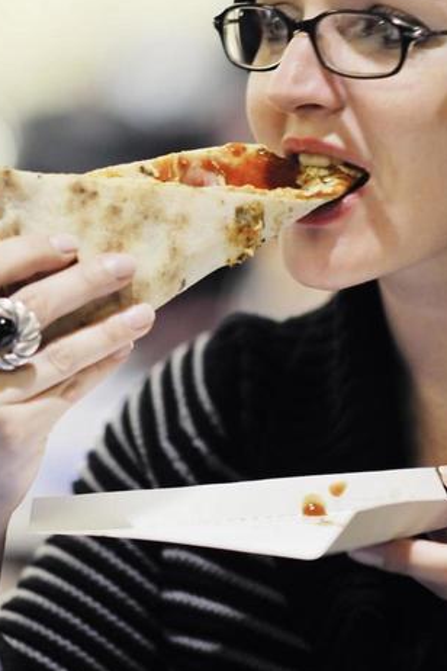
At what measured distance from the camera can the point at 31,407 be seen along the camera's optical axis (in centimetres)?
128

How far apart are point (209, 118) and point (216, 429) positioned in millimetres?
1443

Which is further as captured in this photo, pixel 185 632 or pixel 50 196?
pixel 185 632

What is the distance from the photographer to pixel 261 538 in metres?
1.17

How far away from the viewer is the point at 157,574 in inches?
67.7

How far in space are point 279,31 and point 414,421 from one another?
18.5 inches

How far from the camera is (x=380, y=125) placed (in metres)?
1.45

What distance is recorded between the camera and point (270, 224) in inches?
57.0

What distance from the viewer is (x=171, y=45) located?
3107 mm

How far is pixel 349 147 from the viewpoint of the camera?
1.47 metres

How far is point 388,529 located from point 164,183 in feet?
1.49

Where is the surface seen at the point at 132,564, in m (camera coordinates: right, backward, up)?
(-0.10, -1.72, -0.25)

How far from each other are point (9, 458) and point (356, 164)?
1.45 feet

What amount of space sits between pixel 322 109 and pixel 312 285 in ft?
0.56

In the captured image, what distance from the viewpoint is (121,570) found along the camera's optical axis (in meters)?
1.71

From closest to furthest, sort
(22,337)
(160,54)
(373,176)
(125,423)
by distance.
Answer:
(22,337) < (373,176) < (125,423) < (160,54)

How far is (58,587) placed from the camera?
1.69 meters

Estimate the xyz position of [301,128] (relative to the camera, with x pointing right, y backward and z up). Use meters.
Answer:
(0.08, -1.49, 0.20)

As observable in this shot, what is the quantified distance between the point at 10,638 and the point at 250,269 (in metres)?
1.44

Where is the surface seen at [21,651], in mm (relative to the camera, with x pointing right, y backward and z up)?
(-214, -1640, -334)

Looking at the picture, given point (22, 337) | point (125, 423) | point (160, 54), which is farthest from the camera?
point (160, 54)

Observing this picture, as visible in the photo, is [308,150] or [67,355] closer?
[67,355]

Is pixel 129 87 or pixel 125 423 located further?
pixel 129 87
